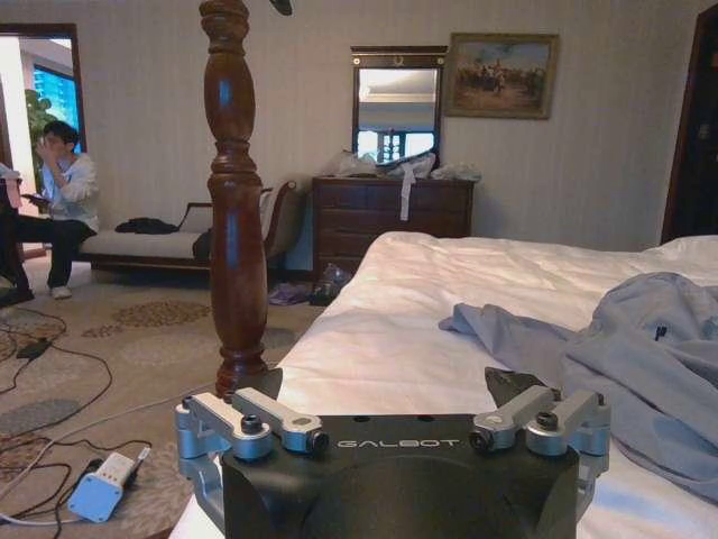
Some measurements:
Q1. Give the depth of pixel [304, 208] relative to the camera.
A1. 357.2 centimeters

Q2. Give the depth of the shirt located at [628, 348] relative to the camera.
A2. 40.2 centimeters

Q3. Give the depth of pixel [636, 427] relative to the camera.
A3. 34.6 centimeters

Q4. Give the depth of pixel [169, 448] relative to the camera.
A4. 137.7 centimeters

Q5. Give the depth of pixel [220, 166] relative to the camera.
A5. 70.6 centimeters

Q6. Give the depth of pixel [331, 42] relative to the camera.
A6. 349.9 centimeters

